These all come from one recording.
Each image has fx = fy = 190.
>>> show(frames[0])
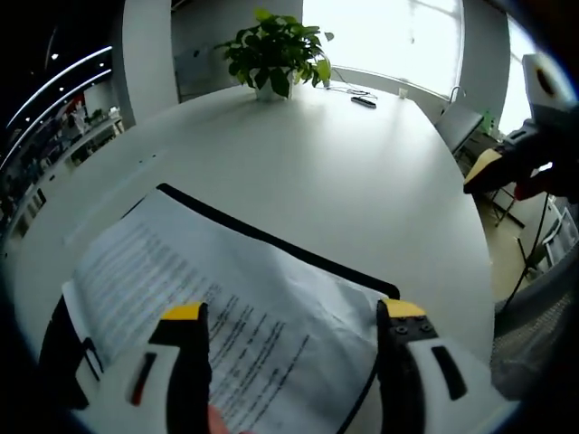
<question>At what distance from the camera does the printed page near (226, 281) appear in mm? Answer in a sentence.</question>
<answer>In camera coordinates, the printed page near (226, 281) has a depth of 131 mm.</answer>
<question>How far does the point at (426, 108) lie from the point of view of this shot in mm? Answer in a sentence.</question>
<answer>The camera sees the point at (426, 108) at a depth of 1437 mm.</answer>
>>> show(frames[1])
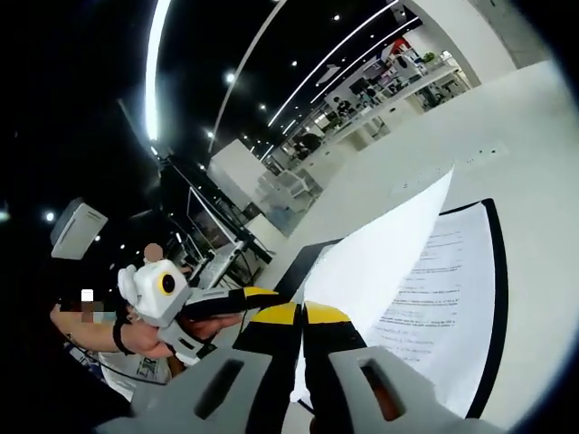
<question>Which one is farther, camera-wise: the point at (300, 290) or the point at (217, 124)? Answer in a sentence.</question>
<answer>Of the point at (300, 290) and the point at (217, 124), the camera is farther from the point at (217, 124).</answer>
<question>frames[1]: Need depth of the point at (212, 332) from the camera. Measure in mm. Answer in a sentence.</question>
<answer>The estimated depth of the point at (212, 332) from the camera is 222 mm.</answer>
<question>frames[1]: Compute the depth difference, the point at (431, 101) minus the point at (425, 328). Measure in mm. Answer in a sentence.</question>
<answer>Taking the point at (425, 328) as the reference, the point at (431, 101) is farther away by 2469 mm.</answer>
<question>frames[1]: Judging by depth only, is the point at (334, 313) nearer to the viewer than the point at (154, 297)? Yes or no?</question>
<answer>Yes.</answer>
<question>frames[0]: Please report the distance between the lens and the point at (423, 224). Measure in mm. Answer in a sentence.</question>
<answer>The point at (423, 224) sits 187 mm from the camera.</answer>
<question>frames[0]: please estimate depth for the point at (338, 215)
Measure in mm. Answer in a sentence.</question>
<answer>The depth of the point at (338, 215) is 194 mm.</answer>
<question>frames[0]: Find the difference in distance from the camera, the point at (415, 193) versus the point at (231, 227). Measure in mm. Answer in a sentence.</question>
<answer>Along the optical axis, the point at (415, 193) is offset behind the point at (231, 227) by 47 mm.</answer>
